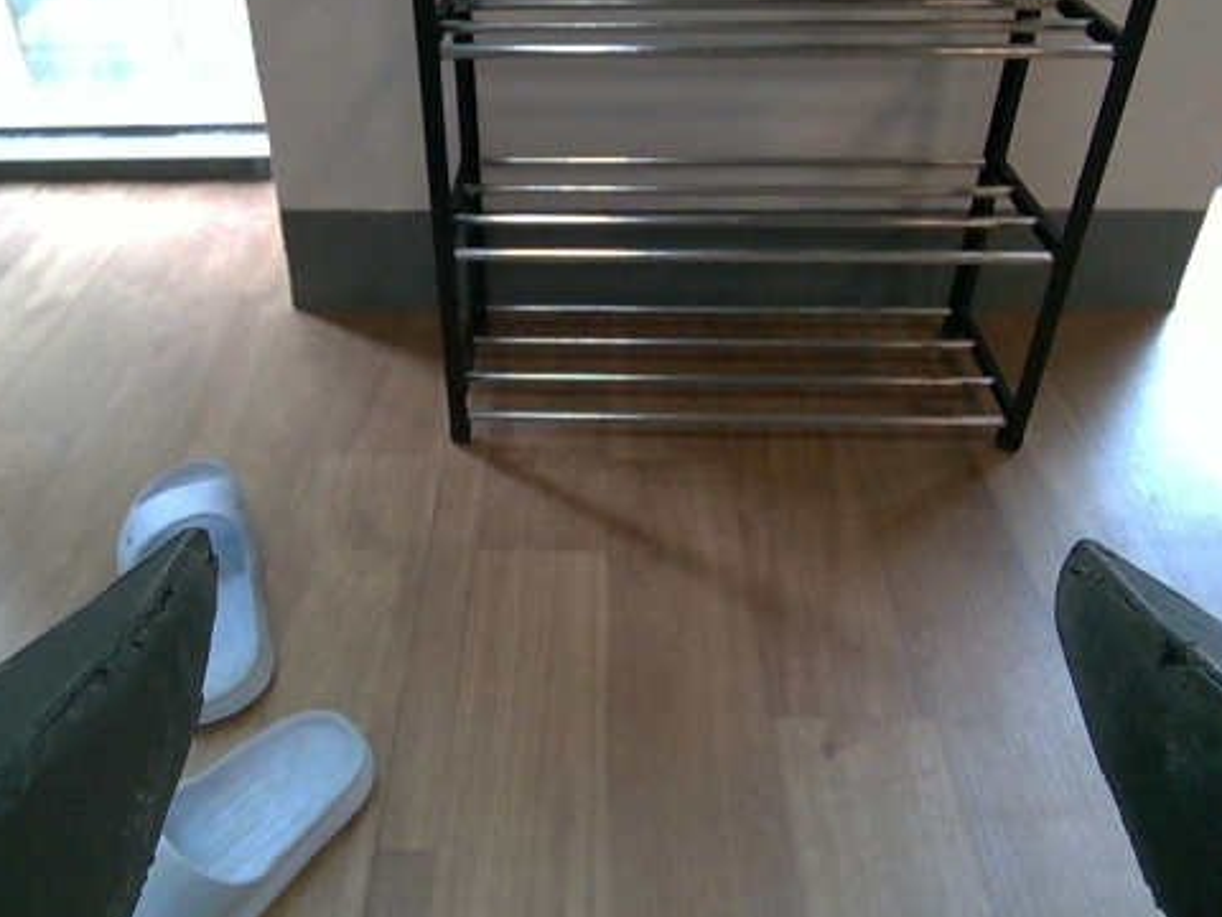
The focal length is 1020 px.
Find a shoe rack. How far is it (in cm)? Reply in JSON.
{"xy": [777, 370], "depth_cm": 96.6}
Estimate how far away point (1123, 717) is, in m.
0.09
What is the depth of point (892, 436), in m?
0.88
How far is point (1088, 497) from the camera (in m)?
0.82
